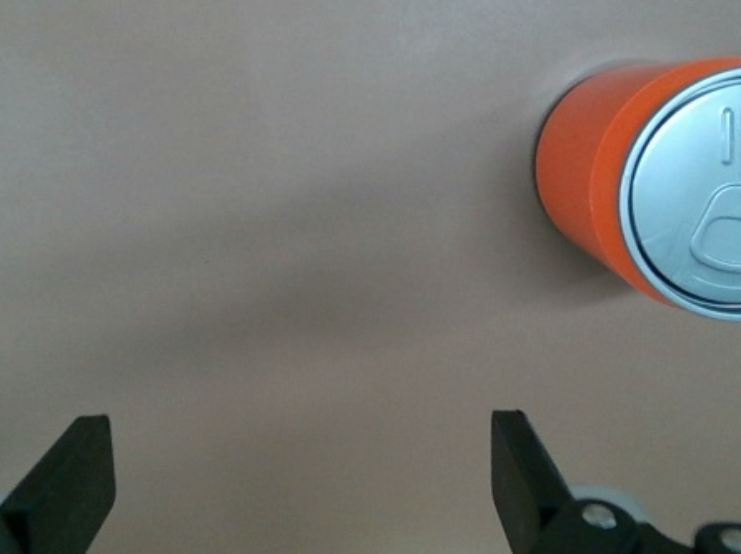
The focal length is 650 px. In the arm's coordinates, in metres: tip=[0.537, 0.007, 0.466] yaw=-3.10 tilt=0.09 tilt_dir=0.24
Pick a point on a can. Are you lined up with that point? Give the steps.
Can: at (713, 180)
Where the gripper would land: (374, 183)
Gap right in the image: about 0.225 m
Gap up in the image: about 0.029 m
Image right, in the arm's axes = (cos(yaw), sin(yaw)) = (cos(-3.10), sin(-3.10)) = (-0.999, -0.042)
Image up, in the arm's axes = (-sin(yaw), cos(yaw)) = (0.042, -0.999)
Move = gap right * image right + gap up * image up = 0.225 * (-0.999, -0.042) + 0.029 * (0.042, -0.999) = (-0.224, -0.038) m
New position = tip + move = (0.537, 0.007) + (-0.224, -0.038) = (0.313, -0.031) m
Length of the move = sqrt((-0.224)^2 + (-0.038)^2) = 0.227 m
Lined up (within 0.02 m)? 0.227 >= 0.02, so no
